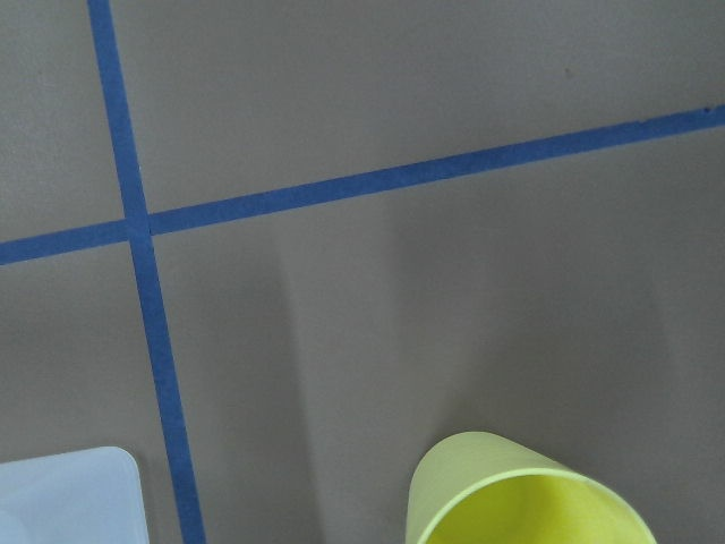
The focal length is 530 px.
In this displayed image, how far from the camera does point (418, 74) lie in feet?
0.780

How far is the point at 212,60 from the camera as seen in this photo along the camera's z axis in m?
0.237

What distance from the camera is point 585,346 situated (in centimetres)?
23.4

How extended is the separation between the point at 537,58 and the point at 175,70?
0.164 meters

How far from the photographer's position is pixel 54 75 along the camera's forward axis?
236 millimetres

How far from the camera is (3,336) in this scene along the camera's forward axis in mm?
231

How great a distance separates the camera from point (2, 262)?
233 mm

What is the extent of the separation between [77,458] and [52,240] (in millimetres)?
96

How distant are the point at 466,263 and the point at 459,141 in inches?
2.17

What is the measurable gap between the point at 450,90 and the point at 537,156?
4.9cm

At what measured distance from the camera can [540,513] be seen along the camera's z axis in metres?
0.220

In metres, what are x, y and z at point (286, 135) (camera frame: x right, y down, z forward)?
(-0.034, -0.063, 0.236)

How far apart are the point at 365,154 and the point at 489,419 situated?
0.426 ft

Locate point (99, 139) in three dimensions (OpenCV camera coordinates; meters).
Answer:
(-0.118, -0.060, 0.235)

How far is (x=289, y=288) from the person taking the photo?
0.234 metres

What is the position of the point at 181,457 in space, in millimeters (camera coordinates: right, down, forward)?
(-79, 80, 231)

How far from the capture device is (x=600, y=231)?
9.30 inches

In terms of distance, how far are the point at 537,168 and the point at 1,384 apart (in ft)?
0.840
